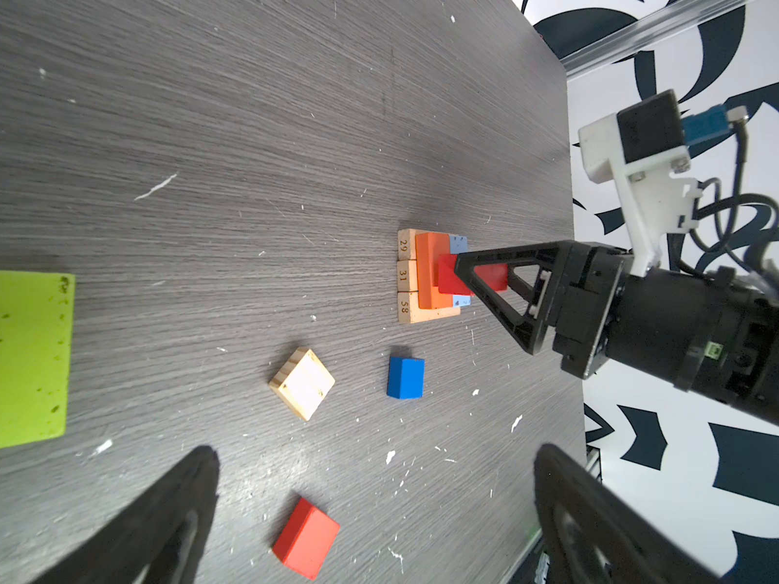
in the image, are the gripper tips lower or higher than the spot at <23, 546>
higher
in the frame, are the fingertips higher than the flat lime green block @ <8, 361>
no
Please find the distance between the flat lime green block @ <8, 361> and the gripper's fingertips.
approx. 13.8 cm
